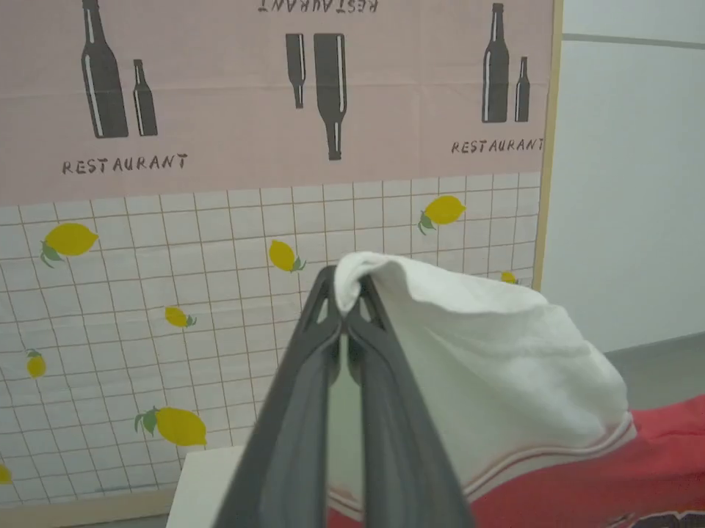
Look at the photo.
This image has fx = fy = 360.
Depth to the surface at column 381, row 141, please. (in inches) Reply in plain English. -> That's 20.8 inches.
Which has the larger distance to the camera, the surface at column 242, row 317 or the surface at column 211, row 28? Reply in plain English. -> It would be the surface at column 242, row 317.
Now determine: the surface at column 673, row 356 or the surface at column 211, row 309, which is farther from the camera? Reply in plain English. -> Farther: the surface at column 673, row 356
